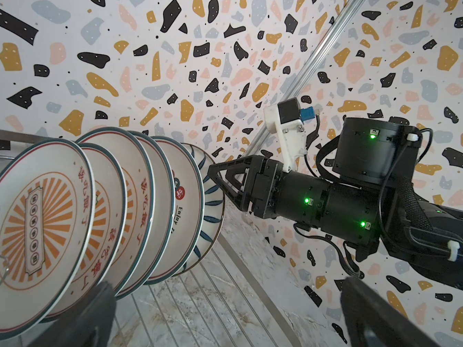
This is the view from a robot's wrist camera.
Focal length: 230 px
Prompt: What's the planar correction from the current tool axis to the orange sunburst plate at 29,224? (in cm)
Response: left by 21.2 centimeters / down by 8.0 centimeters

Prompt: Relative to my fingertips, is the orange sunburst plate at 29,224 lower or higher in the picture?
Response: higher

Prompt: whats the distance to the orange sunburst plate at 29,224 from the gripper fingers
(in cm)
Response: around 26.5 centimeters

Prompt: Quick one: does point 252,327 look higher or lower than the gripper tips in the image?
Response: lower

